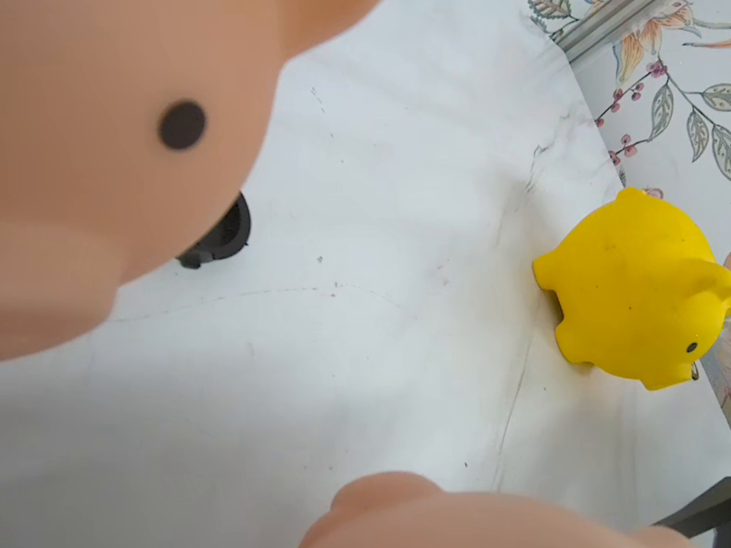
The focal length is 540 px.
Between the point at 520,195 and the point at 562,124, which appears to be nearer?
the point at 520,195

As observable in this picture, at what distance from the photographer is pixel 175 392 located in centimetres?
15.1

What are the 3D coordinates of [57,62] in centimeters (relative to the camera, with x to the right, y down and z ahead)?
(-3.3, -2.2, 6.8)

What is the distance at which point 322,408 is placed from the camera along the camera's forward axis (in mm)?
180

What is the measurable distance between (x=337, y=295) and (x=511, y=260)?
6.34 inches

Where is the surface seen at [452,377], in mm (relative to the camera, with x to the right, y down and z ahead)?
(40, 43, 234)

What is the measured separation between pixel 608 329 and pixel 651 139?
1.792 ft

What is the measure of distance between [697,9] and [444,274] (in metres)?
0.684

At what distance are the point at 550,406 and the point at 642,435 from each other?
0.464ft

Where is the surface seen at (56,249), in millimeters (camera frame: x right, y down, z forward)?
(-39, -3, 79)

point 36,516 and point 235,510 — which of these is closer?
point 36,516

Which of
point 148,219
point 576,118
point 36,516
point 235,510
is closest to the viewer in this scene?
point 148,219

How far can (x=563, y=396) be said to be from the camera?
30.4 cm

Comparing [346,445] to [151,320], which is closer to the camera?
[151,320]

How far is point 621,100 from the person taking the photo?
754 mm

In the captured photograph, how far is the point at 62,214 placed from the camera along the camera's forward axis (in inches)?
3.07

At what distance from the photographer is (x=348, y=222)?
0.230 metres

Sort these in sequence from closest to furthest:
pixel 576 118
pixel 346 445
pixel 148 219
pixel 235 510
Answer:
1. pixel 148 219
2. pixel 235 510
3. pixel 346 445
4. pixel 576 118

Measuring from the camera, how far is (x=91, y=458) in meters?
0.132

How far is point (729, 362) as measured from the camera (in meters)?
0.649

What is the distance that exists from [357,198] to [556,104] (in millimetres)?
431

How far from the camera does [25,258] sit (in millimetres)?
76

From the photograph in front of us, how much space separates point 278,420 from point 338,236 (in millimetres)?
80
